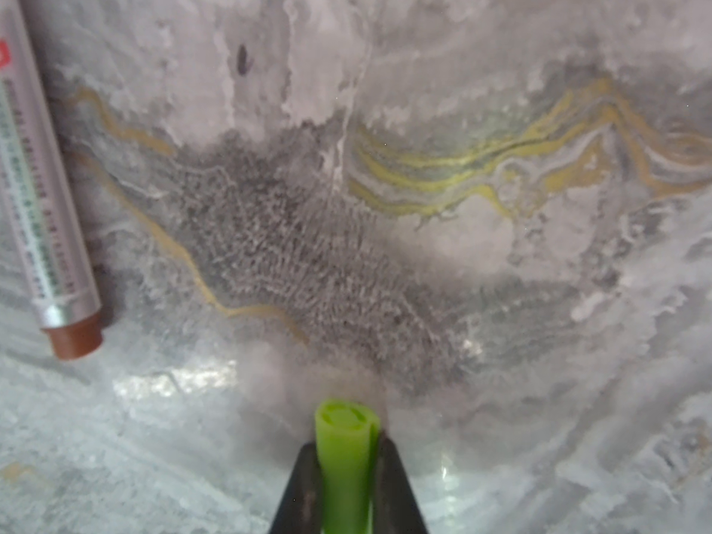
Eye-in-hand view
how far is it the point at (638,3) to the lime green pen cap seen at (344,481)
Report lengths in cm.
10.2
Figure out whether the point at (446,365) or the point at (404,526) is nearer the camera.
point at (404,526)
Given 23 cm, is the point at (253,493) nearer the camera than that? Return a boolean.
True
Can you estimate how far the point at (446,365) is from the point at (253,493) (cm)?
5.6
